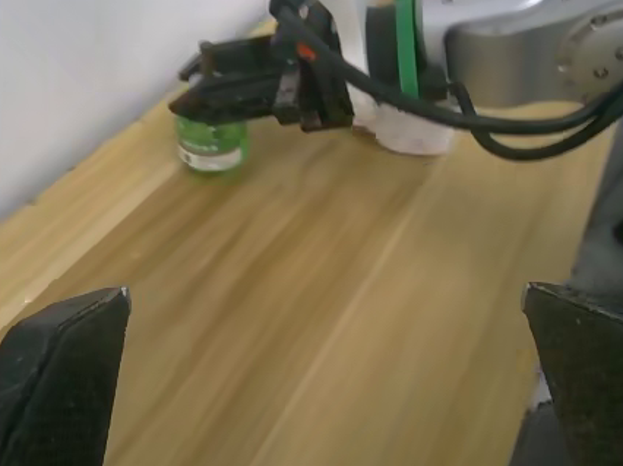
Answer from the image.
Determine whether the surface at column 300, row 200 is positioned at a distance of less than 70 cm from the camera. Yes or no?

yes

If I'm looking through this camera, how far away is the surface at column 78, row 119?

36.1 cm

the surface at column 338, row 411 or the surface at column 418, row 225 nearer to camera

the surface at column 338, row 411

What's the z-distance of the surface at column 250, row 199 from the camera?

35.7 cm

Tell me how far into the scene the surface at column 433, row 174 sits, measured from the camera.

39.0 cm

If I'm looking through this camera, how far away is the surface at column 110, row 116?

39.0 cm

how far apart the surface at column 338, row 411 and the surface at column 433, row 174

18.4 cm

